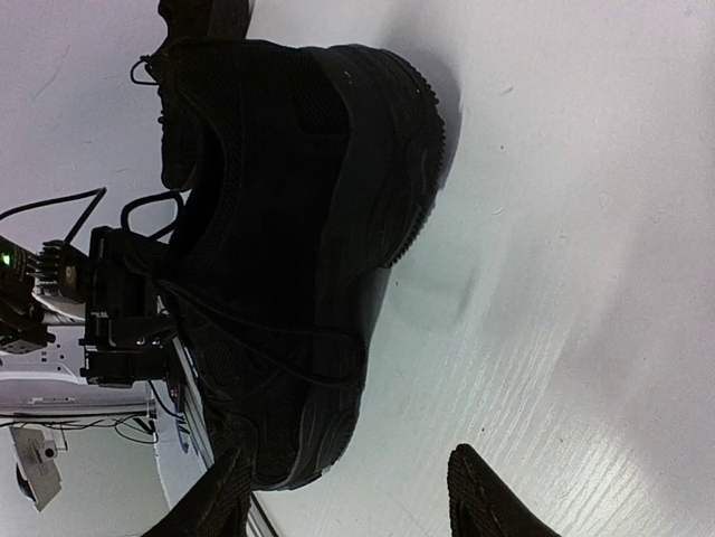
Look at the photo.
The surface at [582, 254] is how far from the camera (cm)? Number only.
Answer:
11.4
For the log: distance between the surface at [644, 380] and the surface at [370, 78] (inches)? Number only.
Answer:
5.8
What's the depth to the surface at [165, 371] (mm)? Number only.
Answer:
558
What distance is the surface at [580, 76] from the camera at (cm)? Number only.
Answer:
11.0
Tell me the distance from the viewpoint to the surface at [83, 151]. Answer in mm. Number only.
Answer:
540
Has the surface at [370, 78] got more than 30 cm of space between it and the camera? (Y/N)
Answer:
N
